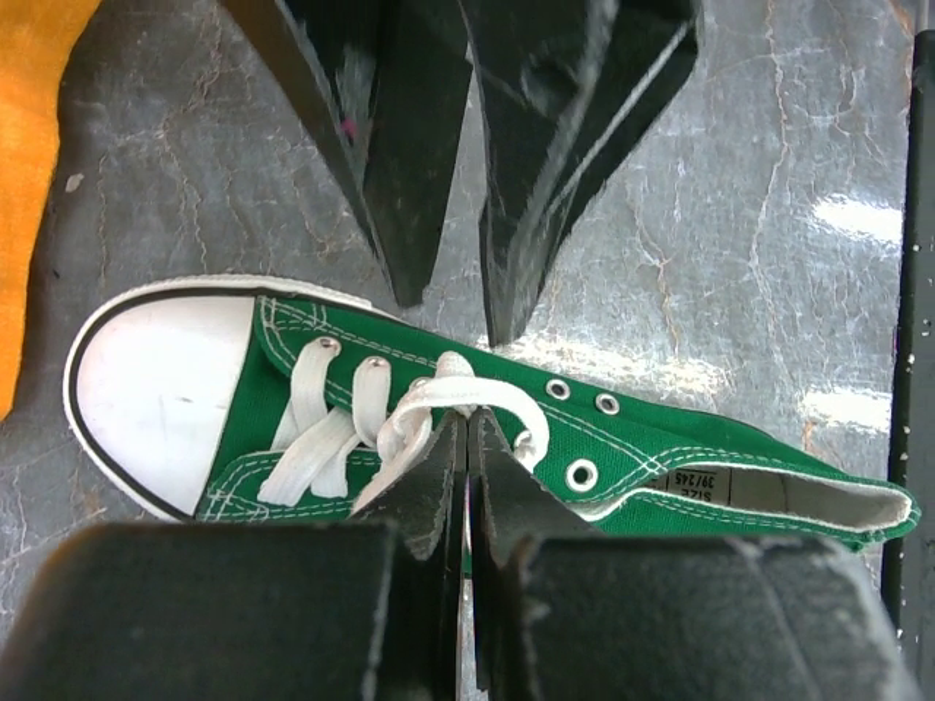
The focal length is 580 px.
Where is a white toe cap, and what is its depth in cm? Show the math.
Location: (151, 386)
Edges: (121, 488), (174, 298)
Span in the image = √((174 − 121)² + (488 − 298)²) = 197 px
Actual span ≈ 6.1 cm
Depth = focal length × actual span / span in the image = 580 × 6.1 / 197 = 18.0 cm
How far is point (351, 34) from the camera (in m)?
0.102
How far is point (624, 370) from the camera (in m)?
0.236
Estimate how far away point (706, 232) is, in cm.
25.2
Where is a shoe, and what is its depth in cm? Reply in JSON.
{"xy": [231, 397], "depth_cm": 17.1}
